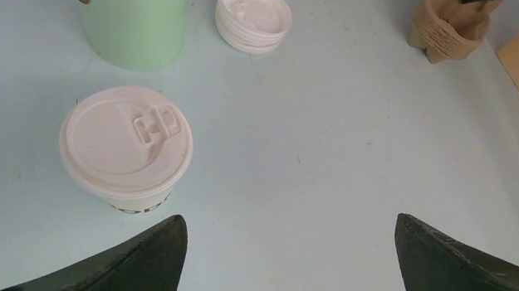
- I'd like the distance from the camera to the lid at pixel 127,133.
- 256 millimeters
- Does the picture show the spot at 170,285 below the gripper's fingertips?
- Yes
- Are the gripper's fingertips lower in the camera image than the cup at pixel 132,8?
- Yes
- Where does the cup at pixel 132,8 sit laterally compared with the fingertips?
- Left 143 millimeters
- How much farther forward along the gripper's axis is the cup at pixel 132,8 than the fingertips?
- 240 millimeters
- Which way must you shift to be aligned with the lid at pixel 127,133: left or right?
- Left
